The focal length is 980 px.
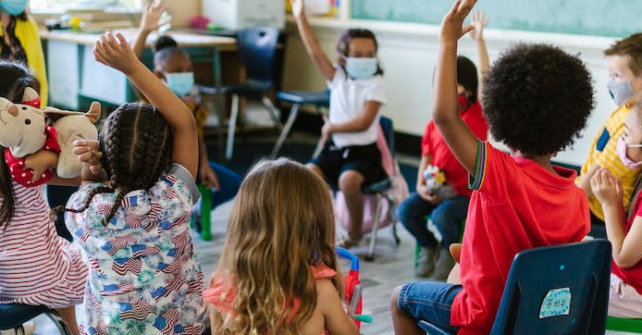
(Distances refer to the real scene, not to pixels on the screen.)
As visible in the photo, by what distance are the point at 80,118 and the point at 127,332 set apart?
533 mm

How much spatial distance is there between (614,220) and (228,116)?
463cm

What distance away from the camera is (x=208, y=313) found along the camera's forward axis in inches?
81.4

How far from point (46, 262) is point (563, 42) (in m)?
3.68

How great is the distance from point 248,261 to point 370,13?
483 cm

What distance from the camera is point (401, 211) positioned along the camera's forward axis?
12.0 ft

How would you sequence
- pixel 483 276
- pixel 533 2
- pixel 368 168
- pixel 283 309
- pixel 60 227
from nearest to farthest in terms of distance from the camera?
pixel 283 309 → pixel 483 276 → pixel 60 227 → pixel 368 168 → pixel 533 2

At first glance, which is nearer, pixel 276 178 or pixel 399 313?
pixel 276 178

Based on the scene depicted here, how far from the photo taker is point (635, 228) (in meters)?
2.48

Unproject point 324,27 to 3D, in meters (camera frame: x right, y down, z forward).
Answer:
(0.02, -0.96, 6.72)

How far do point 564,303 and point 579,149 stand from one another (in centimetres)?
350

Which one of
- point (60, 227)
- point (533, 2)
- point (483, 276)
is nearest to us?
point (483, 276)

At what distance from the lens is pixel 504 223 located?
2.06 meters

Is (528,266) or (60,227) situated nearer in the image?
(528,266)

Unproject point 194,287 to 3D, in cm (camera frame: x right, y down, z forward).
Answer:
(-27, 25, 205)

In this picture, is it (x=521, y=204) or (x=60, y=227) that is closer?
(x=521, y=204)

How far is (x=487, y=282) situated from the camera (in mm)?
2087

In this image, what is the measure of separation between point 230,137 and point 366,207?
208cm

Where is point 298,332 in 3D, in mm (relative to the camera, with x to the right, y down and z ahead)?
(-42, 302, 1783)

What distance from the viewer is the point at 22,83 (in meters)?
2.28

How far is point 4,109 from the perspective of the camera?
2.04 m

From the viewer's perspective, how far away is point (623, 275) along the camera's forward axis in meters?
2.56

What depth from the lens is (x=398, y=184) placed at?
3981 millimetres
